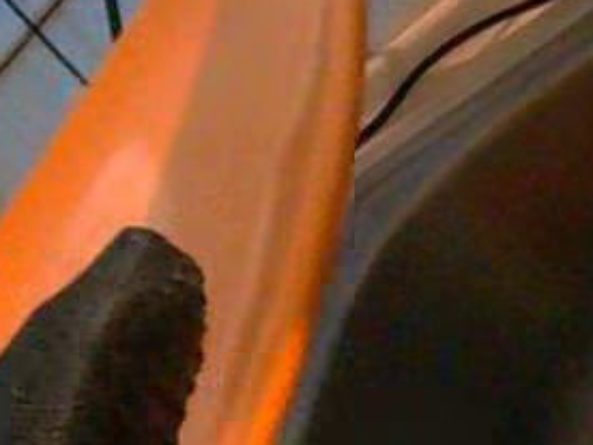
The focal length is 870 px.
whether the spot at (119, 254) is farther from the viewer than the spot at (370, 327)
no
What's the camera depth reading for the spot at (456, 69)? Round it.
20 in
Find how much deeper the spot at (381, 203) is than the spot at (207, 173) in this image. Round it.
10 in
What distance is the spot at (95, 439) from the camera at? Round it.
3 in
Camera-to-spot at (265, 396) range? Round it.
5 in
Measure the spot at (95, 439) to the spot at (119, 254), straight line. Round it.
1 in
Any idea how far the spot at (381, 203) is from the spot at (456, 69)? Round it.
4 in
